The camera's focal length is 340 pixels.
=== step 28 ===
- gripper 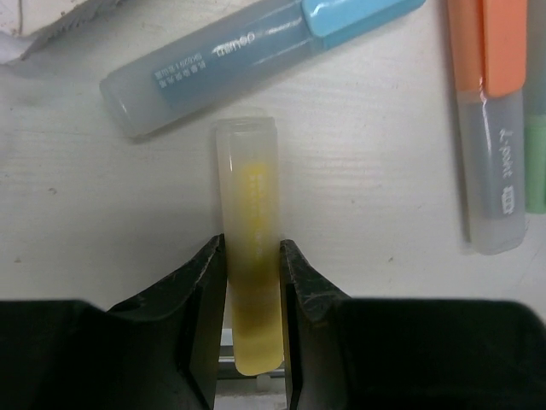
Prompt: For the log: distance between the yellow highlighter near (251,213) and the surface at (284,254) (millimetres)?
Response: approx. 22 millimetres

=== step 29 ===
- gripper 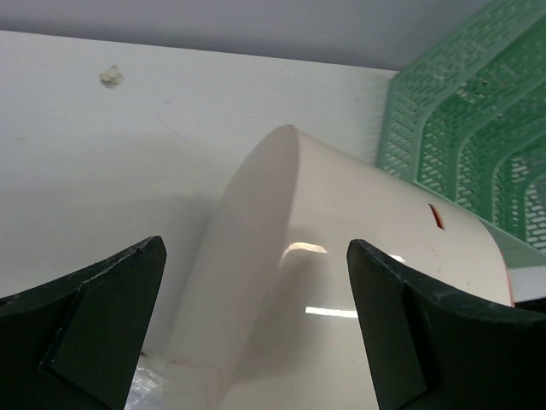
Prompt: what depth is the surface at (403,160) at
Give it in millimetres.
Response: approx. 489 millimetres

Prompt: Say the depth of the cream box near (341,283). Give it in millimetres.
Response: approx. 164 millimetres

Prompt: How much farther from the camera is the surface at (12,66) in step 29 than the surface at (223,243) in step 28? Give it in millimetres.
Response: 220 millimetres

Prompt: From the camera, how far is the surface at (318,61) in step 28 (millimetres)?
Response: approx. 126 millimetres

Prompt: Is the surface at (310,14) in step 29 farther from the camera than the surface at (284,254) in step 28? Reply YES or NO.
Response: YES

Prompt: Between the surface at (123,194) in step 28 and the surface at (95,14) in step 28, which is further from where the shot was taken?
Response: the surface at (123,194) in step 28

